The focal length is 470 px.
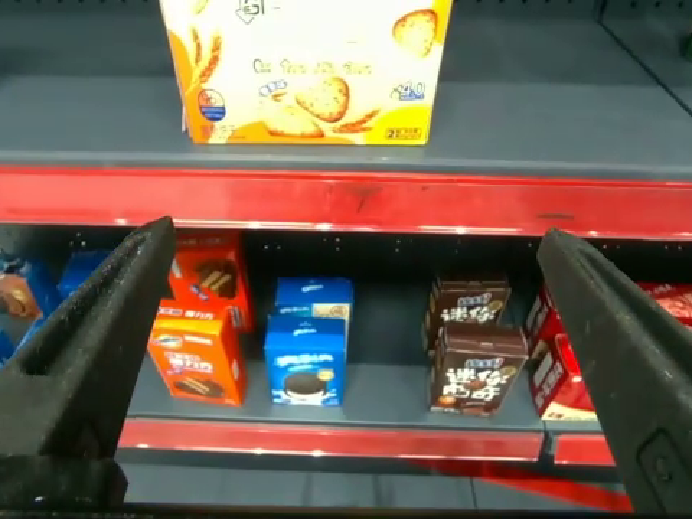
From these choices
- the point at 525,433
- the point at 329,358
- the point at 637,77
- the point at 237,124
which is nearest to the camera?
the point at 237,124

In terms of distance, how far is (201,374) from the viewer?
0.61 meters

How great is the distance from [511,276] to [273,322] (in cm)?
39.1

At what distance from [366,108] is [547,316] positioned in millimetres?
439

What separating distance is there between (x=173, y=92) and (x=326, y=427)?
0.45 meters

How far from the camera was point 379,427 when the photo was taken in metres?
0.65

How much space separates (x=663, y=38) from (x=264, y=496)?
0.96 meters

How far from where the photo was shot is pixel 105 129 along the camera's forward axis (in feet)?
1.19

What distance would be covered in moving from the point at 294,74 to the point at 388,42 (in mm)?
62

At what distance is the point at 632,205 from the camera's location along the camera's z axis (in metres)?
0.35

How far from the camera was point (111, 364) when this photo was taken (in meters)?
0.09

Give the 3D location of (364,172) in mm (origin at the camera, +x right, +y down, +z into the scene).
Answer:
(11, -60, 338)

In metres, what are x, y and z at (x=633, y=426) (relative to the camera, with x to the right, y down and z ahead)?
(0.052, 0.030, 0.091)

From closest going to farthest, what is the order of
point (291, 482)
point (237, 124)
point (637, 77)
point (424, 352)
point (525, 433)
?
point (237, 124)
point (637, 77)
point (525, 433)
point (424, 352)
point (291, 482)

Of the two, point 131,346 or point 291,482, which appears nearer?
point 131,346

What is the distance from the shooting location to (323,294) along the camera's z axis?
626 millimetres

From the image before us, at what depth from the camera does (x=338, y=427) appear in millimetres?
645

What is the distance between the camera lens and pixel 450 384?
0.61 metres

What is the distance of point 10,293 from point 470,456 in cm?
71.7

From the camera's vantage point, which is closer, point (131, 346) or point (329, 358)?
point (131, 346)

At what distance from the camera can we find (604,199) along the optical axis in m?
0.35

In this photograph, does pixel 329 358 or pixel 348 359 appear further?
pixel 348 359

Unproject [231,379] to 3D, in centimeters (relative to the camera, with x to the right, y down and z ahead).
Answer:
(-14.7, 15.4, 60.8)
